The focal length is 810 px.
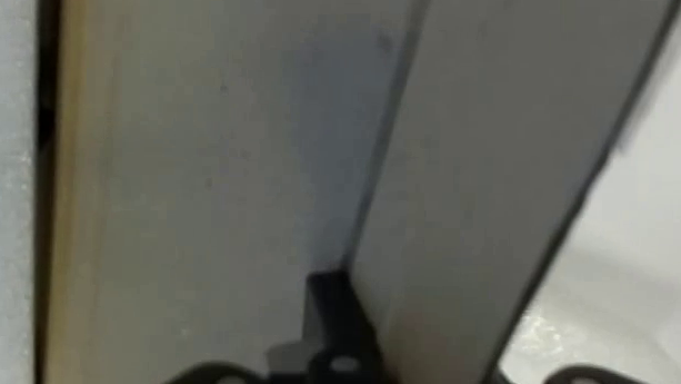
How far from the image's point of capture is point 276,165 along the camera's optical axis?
161 mm

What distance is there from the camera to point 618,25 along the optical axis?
0.292ft

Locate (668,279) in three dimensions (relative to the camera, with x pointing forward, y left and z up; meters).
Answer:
(0.339, -0.124, -0.035)

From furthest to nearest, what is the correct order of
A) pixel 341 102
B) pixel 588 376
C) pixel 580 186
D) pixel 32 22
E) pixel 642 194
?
pixel 642 194
pixel 32 22
pixel 341 102
pixel 588 376
pixel 580 186

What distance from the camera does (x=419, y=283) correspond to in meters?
0.128

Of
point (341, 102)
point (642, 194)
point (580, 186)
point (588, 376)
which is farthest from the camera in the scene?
point (642, 194)

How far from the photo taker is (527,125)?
10.3 cm

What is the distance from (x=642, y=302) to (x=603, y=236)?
3.9cm

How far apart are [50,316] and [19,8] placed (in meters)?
0.089

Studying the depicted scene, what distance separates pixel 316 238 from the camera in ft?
0.522

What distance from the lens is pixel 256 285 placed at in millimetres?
172

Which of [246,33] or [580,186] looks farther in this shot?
[246,33]

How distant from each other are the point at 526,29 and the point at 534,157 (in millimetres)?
16

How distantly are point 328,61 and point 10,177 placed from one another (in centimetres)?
10.3

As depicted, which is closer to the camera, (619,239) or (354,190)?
(354,190)

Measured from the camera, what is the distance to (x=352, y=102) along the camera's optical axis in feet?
0.481

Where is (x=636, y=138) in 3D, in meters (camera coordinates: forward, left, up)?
(0.305, -0.100, 0.018)

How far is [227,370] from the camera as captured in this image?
12.1 cm

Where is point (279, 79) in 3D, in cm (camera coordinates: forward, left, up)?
(15.5, 1.2, 2.1)

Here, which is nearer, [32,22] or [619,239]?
[32,22]

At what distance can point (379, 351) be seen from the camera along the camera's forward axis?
13.8 cm

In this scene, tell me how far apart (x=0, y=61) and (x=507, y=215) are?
138 mm

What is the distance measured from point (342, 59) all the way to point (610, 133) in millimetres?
64
